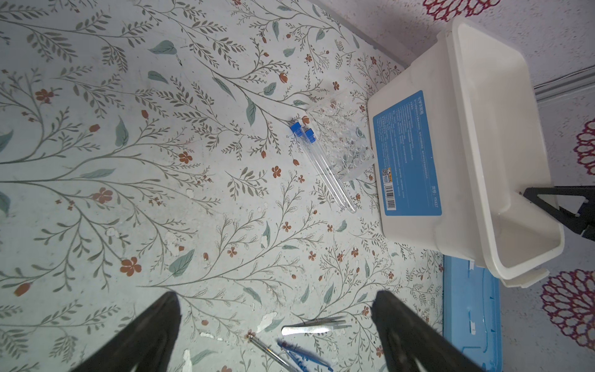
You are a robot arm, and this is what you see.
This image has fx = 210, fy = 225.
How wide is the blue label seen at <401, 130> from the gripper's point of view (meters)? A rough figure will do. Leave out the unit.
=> 0.10
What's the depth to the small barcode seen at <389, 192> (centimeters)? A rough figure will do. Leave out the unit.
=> 38
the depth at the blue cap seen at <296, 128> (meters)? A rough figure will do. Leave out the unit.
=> 0.33
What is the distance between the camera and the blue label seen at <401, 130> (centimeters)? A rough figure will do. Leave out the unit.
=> 35
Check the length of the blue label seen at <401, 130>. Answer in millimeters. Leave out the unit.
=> 181
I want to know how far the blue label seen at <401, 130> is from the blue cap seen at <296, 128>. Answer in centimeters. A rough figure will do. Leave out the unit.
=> 18
